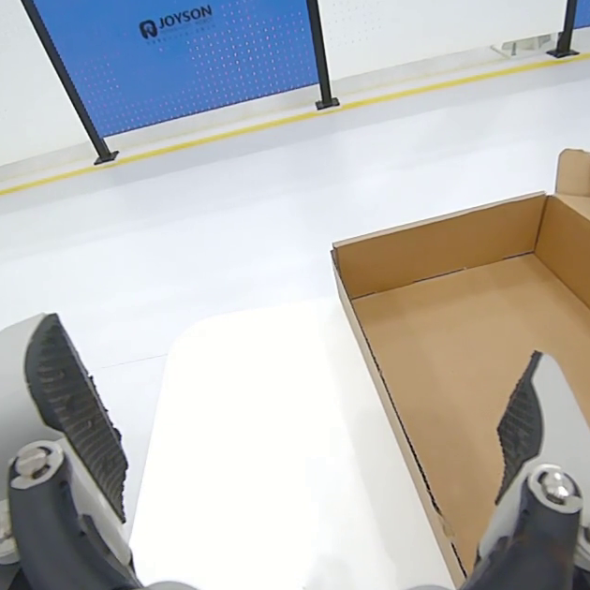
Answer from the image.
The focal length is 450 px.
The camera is 30.0cm above the tabletop.
